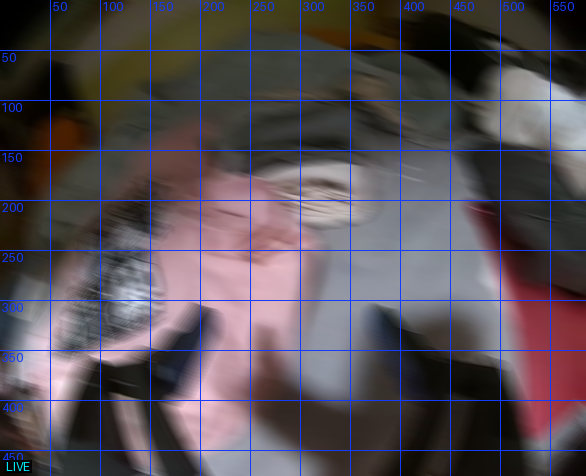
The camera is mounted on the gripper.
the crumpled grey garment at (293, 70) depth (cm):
40
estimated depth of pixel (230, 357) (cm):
15
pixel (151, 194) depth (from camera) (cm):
36
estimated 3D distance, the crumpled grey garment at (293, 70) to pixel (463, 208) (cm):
47
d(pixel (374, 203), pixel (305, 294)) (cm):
12
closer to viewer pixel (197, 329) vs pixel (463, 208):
pixel (197, 329)
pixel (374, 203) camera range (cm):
22
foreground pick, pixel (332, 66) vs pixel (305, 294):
pixel (305, 294)
